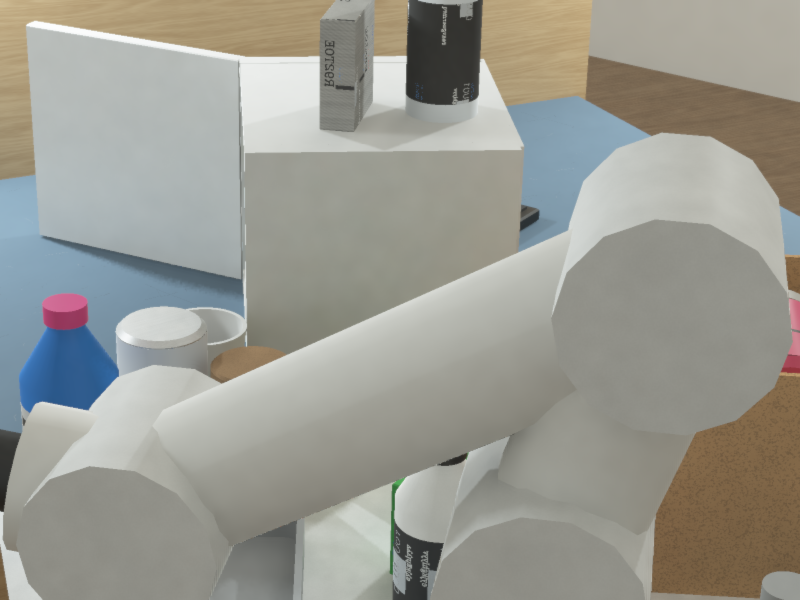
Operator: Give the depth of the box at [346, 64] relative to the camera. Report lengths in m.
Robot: 1.40
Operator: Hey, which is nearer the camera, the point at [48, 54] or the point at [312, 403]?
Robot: point at [312, 403]
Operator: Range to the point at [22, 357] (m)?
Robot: 1.52
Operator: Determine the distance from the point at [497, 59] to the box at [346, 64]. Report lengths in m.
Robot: 0.75
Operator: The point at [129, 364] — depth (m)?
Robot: 1.29
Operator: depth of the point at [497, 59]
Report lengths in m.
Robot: 2.13
